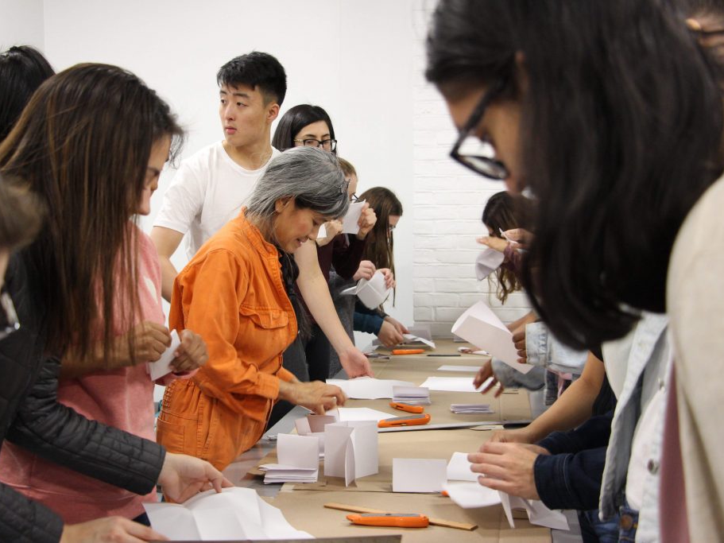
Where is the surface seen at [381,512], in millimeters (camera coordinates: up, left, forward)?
(-414, -33, 1405)

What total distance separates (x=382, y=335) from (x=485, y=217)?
27.6 inches

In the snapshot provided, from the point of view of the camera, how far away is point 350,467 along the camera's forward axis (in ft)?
5.20

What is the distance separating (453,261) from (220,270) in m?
2.96

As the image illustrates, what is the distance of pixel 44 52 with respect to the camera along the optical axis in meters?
5.05

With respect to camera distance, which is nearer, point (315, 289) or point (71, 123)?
point (71, 123)

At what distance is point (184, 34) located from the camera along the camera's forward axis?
5.07 m

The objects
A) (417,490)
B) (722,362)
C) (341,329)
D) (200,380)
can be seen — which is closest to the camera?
(722,362)

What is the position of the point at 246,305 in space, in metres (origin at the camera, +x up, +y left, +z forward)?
(-0.08, 0.28, 1.96)

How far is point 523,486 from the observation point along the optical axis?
1385mm

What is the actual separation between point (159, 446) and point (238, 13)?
14.0ft

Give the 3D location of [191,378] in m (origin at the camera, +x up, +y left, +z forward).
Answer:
(-0.25, 0.40, 1.90)

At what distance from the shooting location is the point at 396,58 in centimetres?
487

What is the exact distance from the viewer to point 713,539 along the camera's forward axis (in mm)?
544

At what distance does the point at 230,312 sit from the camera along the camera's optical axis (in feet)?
6.15

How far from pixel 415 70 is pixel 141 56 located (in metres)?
1.73

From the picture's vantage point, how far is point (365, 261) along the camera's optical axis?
3.68m

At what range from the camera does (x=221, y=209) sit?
2745mm

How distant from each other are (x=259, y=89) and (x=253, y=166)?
27 cm

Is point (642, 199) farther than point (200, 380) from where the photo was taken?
No

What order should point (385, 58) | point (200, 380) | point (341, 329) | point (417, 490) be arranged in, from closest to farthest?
1. point (417, 490)
2. point (200, 380)
3. point (341, 329)
4. point (385, 58)

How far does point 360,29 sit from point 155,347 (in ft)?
12.8

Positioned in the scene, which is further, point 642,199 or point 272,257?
point 272,257
